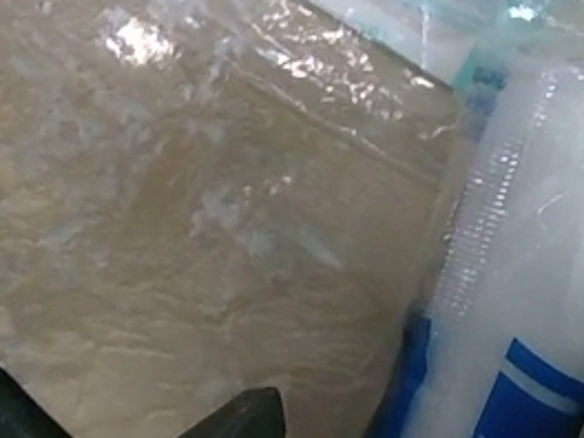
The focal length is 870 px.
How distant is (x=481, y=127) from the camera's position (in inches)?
5.30

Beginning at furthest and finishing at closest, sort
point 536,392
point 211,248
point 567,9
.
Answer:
point 211,248
point 567,9
point 536,392

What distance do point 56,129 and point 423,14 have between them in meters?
0.069

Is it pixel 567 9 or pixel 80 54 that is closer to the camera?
pixel 567 9

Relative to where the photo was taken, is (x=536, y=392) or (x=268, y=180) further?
(x=268, y=180)

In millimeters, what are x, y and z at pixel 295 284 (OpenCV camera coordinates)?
(1, 12, 159)

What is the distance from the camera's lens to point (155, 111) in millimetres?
162

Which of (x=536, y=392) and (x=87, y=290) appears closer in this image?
(x=536, y=392)

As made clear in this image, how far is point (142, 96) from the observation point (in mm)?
162

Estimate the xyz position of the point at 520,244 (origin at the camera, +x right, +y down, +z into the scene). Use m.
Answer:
(0.033, 0.004, 0.122)

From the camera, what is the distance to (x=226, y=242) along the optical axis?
0.161 m

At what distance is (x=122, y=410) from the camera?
0.169 metres

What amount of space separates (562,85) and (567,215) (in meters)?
0.018

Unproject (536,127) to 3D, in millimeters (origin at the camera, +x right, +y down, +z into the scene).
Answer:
(34, -13, 120)

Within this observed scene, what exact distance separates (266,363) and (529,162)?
0.214 feet

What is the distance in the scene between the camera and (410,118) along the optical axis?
5.87 inches

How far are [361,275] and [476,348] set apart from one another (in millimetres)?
37

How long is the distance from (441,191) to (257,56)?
0.039 metres

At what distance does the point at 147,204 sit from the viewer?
0.537 feet

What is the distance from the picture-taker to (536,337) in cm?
11.9

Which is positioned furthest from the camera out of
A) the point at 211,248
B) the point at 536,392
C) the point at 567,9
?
the point at 211,248

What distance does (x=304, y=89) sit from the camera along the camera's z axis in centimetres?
15.4
